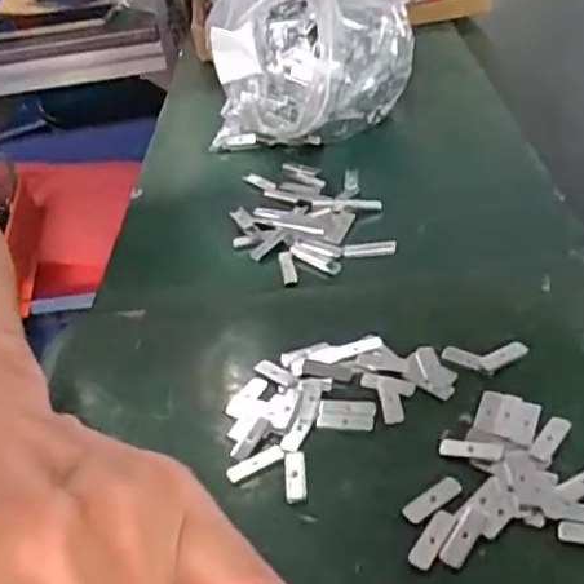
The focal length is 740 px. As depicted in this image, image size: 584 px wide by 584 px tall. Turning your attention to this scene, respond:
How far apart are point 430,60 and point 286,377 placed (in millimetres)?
436

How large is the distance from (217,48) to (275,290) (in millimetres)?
182

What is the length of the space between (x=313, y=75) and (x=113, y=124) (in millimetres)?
504

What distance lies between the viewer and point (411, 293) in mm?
407

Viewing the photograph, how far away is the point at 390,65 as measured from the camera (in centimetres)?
49.5

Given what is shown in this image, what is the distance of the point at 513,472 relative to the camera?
29.5 cm

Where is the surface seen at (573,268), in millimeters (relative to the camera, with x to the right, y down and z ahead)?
(146, -13, 385)

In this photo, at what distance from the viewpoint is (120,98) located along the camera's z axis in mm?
918

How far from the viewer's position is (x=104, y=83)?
90.6 cm

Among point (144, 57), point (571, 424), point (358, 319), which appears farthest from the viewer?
point (144, 57)

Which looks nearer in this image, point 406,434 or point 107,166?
point 406,434

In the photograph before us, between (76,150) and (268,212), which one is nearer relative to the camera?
(268,212)

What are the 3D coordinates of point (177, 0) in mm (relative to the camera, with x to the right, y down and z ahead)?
(-127, -324, 788)

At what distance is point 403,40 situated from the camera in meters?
0.503

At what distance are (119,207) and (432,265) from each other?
54.0 cm

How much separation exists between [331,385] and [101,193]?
0.630 meters

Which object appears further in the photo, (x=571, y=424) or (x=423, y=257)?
(x=423, y=257)

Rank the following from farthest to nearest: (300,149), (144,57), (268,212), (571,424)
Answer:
(144,57) > (300,149) > (268,212) > (571,424)

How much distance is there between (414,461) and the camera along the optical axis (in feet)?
1.012

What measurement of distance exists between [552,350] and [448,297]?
0.227 feet

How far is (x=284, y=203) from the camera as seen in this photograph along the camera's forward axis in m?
0.485

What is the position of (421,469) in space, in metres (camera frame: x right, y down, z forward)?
(0.052, 0.070, 0.305)

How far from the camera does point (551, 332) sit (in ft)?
1.155
